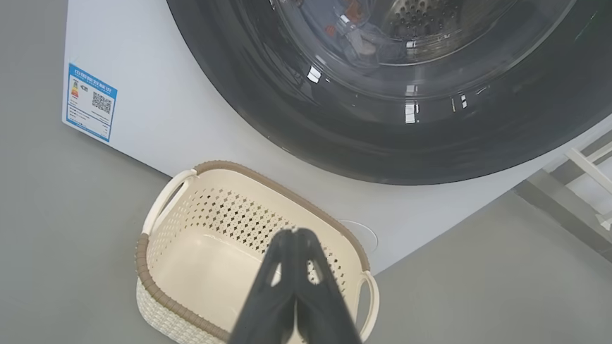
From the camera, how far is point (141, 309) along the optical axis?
390mm

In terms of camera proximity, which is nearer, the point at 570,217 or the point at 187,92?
the point at 187,92

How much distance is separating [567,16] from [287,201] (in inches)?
14.28

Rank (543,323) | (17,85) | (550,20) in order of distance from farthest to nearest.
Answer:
(543,323)
(17,85)
(550,20)

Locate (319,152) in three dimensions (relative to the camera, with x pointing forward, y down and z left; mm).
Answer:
(395, -22, -16)

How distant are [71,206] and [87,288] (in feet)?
0.38

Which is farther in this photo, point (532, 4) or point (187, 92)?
point (187, 92)

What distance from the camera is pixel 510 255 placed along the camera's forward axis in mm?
948

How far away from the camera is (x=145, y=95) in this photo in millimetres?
434

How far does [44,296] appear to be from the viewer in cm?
36.8

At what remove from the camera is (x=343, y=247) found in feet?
1.63

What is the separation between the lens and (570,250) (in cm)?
117.7

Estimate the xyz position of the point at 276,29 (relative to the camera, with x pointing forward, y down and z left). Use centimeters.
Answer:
(35.3, -14.6, 3.0)

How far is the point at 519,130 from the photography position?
1.090 feet

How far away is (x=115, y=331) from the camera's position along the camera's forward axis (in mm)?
383

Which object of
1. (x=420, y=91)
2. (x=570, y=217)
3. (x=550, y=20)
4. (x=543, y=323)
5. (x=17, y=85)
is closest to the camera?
(x=550, y=20)

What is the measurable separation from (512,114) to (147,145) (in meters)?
0.46

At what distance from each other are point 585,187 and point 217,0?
1.53 m

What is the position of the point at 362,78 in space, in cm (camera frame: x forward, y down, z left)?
(39.4, -10.6, -6.5)

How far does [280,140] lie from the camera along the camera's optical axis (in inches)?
15.76

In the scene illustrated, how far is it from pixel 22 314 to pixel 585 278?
1.45 meters

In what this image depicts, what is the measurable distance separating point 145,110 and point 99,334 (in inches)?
10.73

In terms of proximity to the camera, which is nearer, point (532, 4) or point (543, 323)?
point (532, 4)
